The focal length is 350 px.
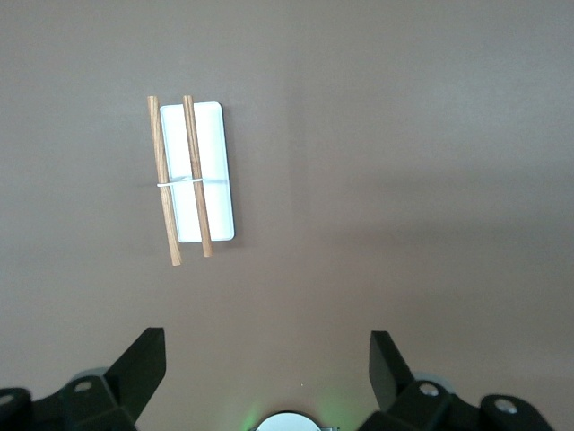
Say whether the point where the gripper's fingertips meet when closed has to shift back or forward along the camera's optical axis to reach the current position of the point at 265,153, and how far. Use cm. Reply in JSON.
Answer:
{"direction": "forward", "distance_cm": 43.9}

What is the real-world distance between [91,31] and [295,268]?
1.739ft

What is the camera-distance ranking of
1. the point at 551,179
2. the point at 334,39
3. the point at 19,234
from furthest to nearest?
1. the point at 19,234
2. the point at 551,179
3. the point at 334,39

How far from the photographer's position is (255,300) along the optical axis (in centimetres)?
66.3

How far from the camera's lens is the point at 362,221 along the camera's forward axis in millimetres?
623

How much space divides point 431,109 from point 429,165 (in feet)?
0.308

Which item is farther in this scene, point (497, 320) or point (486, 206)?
point (497, 320)

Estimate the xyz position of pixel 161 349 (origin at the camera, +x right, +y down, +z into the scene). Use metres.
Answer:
(-0.056, 0.057, 0.150)

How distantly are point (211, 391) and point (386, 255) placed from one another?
0.449 metres

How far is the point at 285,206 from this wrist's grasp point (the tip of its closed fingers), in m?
0.466

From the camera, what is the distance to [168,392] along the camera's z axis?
71.4 centimetres

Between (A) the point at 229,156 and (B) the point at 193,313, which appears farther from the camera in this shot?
(B) the point at 193,313

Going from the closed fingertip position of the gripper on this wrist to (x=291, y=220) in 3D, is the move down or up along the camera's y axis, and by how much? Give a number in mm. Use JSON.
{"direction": "up", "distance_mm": 60}

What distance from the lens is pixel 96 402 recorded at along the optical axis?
0.100 metres

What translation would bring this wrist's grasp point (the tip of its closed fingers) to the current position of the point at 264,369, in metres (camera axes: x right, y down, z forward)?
(-0.041, 0.239, 0.531)

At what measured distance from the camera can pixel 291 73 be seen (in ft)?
1.882

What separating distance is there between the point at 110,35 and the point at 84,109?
0.432 feet

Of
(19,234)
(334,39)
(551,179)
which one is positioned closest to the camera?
(334,39)

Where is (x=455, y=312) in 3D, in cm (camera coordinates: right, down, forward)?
(31.4, 17.7, 65.6)

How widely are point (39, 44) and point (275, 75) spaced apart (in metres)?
0.398

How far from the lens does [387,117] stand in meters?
0.584

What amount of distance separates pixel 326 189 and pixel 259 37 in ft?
0.902

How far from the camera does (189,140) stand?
1.645 ft

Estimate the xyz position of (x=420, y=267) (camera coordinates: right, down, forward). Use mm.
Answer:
(240, 88, 638)

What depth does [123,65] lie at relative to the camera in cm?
58.0

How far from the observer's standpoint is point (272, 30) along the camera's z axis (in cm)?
56.1
